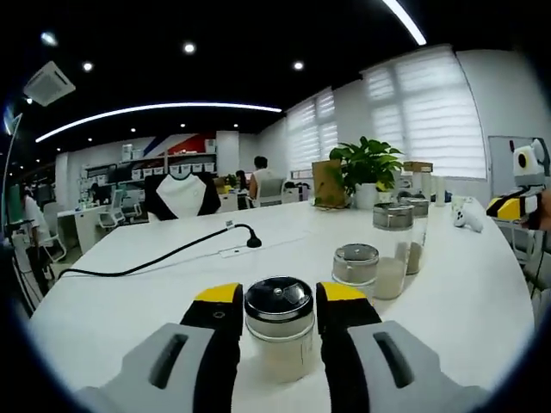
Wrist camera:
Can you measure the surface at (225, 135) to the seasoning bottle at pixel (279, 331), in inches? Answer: 215.7 in
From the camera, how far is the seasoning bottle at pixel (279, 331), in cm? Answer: 8.7 cm
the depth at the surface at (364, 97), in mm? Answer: 2265 mm
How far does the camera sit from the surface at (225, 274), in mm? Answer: 292 mm
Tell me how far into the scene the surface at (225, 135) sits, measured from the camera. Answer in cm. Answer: 488.0 cm
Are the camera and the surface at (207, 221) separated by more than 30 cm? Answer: Yes
